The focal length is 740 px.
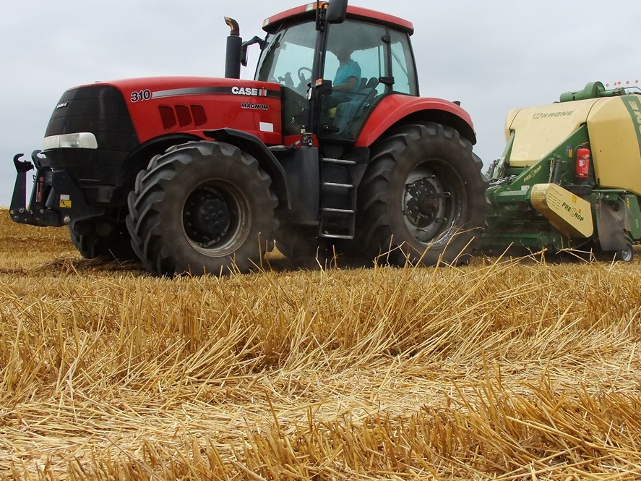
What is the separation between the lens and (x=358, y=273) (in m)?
4.69

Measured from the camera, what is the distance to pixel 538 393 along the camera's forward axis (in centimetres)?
178

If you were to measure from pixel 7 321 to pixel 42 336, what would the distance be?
464 millimetres

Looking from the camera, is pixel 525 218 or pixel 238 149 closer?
pixel 238 149

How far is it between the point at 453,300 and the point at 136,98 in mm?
3254

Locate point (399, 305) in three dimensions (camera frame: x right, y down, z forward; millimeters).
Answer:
(307, 254, 2882)

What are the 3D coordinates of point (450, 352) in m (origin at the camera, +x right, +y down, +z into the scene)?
(0.48, 0.41, 2.70)

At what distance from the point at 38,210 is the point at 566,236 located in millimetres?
5172

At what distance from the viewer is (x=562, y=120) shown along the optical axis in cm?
832

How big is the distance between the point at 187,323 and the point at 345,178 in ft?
11.7

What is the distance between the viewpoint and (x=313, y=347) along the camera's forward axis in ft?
8.67

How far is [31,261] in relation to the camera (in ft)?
23.9

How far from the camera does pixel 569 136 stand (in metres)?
8.01

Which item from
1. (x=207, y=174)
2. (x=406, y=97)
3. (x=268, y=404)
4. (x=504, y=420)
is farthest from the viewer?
(x=406, y=97)

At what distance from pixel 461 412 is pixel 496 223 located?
6310 mm

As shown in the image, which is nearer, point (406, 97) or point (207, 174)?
point (207, 174)

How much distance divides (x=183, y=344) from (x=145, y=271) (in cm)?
343

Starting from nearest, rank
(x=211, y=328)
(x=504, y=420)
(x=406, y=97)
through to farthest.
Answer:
(x=504, y=420) → (x=211, y=328) → (x=406, y=97)

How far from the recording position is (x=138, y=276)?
16.6 feet

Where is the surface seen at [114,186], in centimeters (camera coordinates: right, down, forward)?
(-148, -39, 541)

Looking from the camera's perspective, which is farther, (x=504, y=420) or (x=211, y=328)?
(x=211, y=328)

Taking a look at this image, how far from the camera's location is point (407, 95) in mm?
6725

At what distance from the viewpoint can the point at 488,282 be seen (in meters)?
3.48
